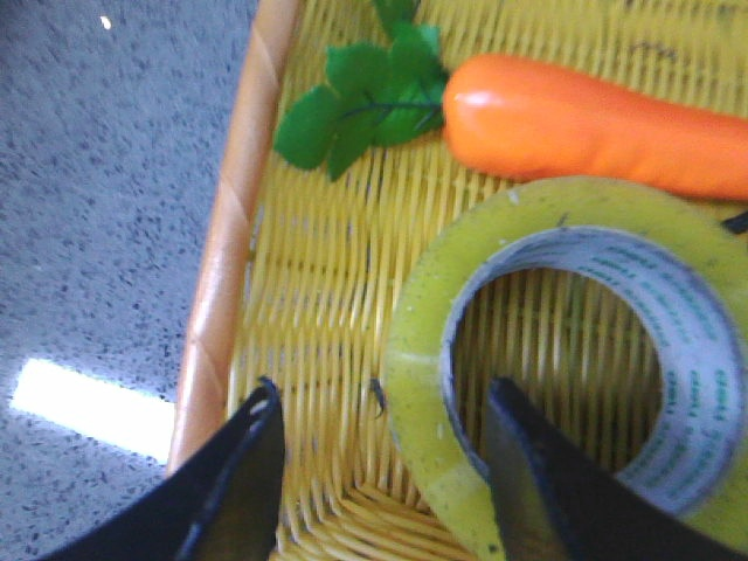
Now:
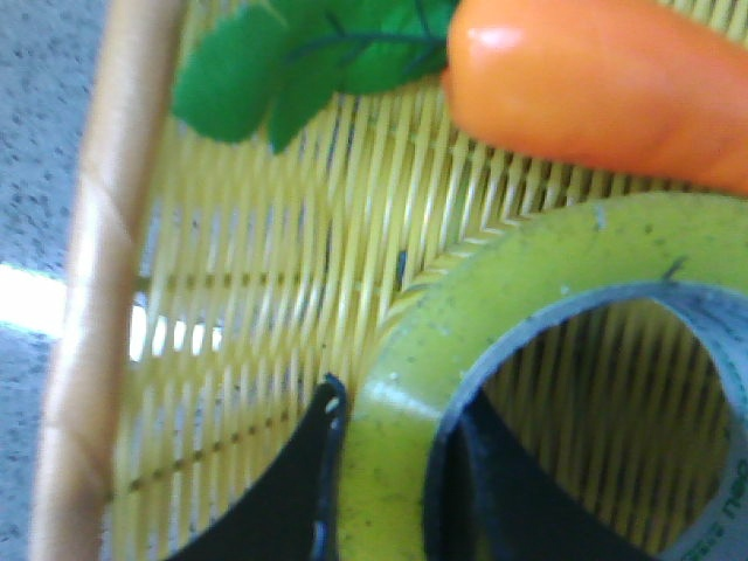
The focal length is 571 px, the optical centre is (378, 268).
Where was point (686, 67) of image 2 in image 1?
[601, 107]
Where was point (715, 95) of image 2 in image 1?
[625, 124]
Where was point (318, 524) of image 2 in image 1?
on the gripper
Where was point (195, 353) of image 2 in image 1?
[280, 314]
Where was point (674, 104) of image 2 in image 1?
[597, 132]
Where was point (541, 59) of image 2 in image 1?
[504, 109]
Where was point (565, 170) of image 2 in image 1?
hidden
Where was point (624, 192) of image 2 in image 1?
hidden
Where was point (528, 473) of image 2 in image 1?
on the gripper
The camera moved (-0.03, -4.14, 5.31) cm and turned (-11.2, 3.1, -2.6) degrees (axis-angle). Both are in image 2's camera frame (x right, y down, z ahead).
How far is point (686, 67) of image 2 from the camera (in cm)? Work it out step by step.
In image 1: (601, 107)
Lens distortion: small
With the camera's turn undone = (601, 107) rotated by (11.2, -3.1, 2.6) degrees = (592, -7)
Shift in x = 592 − 686 = -94 px
Pixels from centre = 592 − 378 = 214 px
Depth = (focal length × move right − pixels from centre × move ahead) ÷ shift = (571 × (-0.03) − 214 × 5.31) ÷ (-94) = (-17.13 − 1136.34) ÷ (-94) = -1153.47 ÷ (-94) = 12.3 cm
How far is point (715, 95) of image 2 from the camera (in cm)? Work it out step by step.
In image 1: (625, 124)
Lens distortion: small
With the camera's turn undone = (625, 124) rotated by (11.2, -3.1, 2.6) degrees = (614, 14)
Shift in x = 614 − 715 = -101 px
Pixels from centre = 614 − 378 = 236 px
Depth = (focal length × move right − pixels from centre × move ahead) ÷ shift = (571 × (-0.03) − 236 × 5.31) ÷ (-101) = (-17.13 − 1253.16) ÷ (-101) = -1270.29 ÷ (-101) = 12.6 cm
